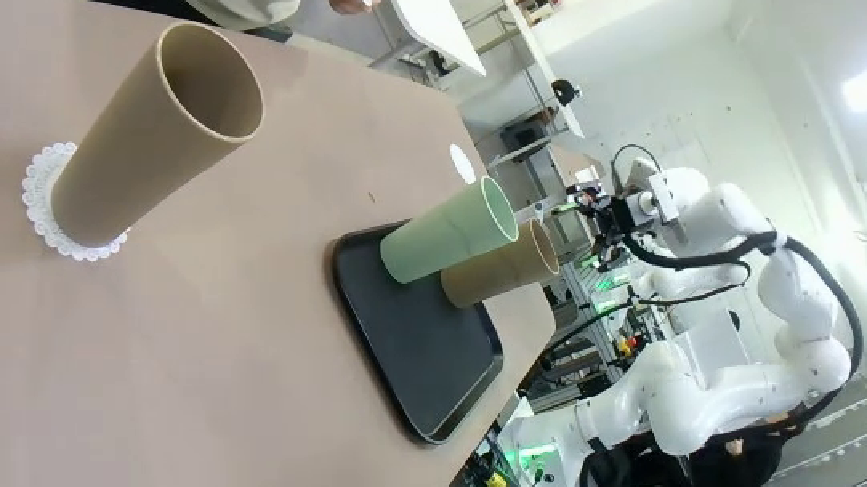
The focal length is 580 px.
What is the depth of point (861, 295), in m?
4.43
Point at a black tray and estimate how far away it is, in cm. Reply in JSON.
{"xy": [436, 351], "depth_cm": 74.8}
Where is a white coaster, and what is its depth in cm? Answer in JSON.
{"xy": [40, 175], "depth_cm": 30.0}
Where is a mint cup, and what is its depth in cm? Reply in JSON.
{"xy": [468, 226], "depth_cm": 64.8}
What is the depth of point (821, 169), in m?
4.26
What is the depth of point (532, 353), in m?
1.08
